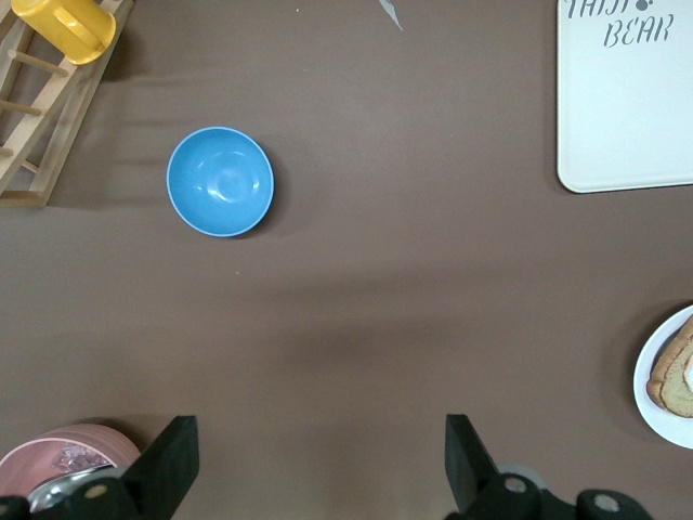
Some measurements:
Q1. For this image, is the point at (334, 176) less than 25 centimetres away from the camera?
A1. Nope

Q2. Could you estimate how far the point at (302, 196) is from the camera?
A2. 57.0 centimetres

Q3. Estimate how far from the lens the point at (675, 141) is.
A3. 53.9 centimetres

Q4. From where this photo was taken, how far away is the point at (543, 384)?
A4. 60.6 centimetres

